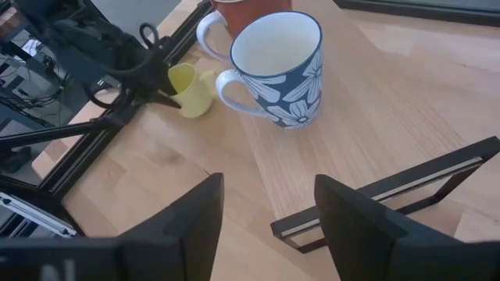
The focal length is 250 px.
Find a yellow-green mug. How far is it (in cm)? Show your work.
Position in the image: (195, 97)
Edges: (191, 64), (193, 117)
Apparent size = √((193 − 191)² + (117 − 64)²) = 53 px
Real size ≈ 11.1 cm
Distance = focal length × real size / apparent size = 250 × 11.1 / 53 = 52.4 cm
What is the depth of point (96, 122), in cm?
59.1
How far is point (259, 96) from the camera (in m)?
0.242
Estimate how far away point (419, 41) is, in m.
0.470
